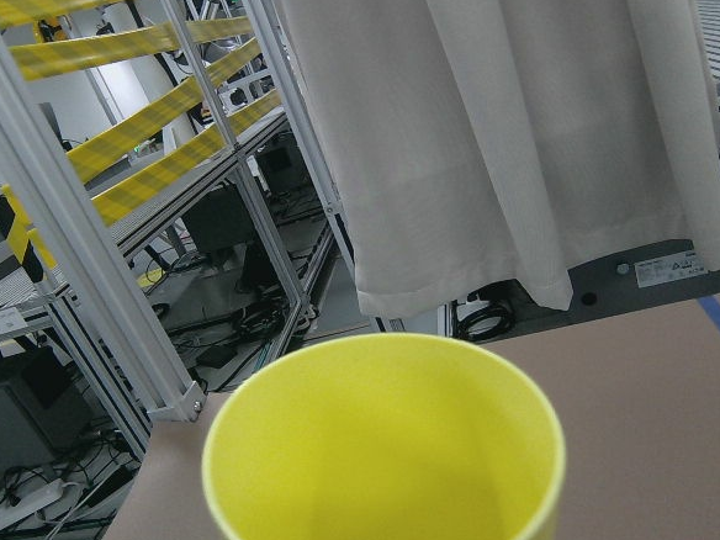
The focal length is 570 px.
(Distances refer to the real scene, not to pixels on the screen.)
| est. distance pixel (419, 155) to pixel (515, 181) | 6.8in |
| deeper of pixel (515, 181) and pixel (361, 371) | Pixel (515, 181) |
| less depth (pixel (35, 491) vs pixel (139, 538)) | Pixel (139, 538) |
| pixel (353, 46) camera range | 35.6in |
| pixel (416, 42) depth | 35.2in |
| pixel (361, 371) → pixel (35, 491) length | 80.2in |
